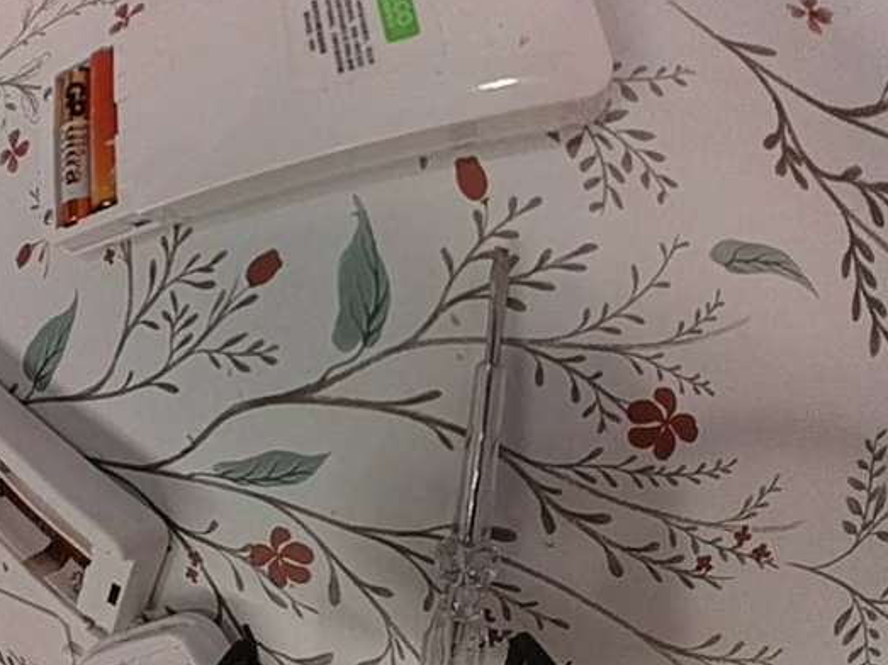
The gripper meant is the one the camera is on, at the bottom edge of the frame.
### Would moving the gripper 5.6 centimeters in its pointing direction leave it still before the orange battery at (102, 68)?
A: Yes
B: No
A

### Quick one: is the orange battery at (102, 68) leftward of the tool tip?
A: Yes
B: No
A

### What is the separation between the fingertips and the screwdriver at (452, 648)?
3.1 centimeters

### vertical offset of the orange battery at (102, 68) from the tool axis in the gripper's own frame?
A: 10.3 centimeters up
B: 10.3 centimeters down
A

